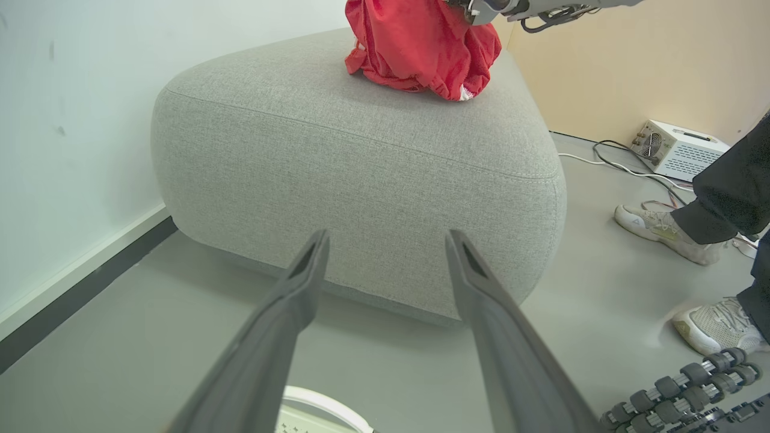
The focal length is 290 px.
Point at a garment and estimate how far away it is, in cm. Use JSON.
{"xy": [421, 52], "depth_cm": 31.0}
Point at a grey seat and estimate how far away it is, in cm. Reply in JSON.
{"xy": [298, 149], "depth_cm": 32.7}
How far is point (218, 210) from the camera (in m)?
0.382
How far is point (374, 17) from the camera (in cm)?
28.7
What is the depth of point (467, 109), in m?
0.359
